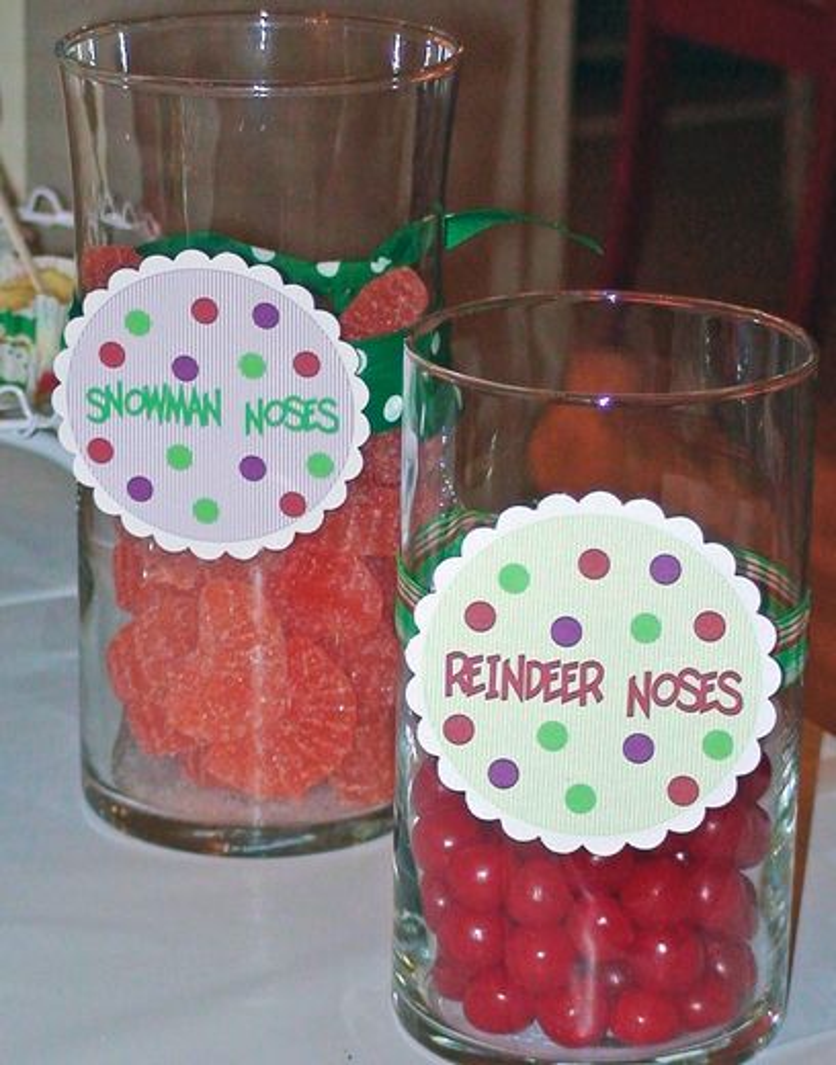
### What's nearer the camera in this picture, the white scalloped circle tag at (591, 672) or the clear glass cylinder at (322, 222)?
The white scalloped circle tag

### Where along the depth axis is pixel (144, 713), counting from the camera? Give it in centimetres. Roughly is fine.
80 centimetres

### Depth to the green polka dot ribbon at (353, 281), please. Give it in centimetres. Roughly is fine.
78 centimetres

